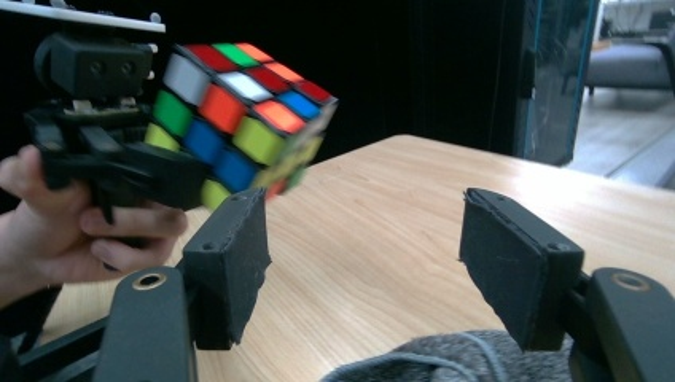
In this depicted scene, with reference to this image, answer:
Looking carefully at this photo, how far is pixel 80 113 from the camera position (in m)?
0.187

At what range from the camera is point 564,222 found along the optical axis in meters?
0.358

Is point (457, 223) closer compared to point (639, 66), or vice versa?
point (457, 223)

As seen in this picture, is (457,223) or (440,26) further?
(440,26)

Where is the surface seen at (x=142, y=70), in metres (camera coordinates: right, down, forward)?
(-0.119, -0.074, 0.211)

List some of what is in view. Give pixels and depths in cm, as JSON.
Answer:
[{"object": "cube", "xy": [239, 120], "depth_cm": 13.3}, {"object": "cloth", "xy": [430, 362], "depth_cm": 17.5}]

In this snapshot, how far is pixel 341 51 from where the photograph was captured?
1327 mm

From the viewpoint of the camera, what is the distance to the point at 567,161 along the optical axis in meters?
1.799

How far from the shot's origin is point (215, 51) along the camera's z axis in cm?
14.3

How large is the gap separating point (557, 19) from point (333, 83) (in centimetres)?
95.5

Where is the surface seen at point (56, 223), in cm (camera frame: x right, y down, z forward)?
(-17.1, 2.0, 21.0)

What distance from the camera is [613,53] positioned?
2.296 m

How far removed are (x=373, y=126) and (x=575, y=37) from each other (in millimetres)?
988

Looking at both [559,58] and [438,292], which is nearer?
[438,292]

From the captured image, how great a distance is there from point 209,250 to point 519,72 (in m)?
1.445

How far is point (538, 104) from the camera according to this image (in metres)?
1.528

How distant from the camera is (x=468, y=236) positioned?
0.097 metres

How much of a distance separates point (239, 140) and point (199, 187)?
0.031m
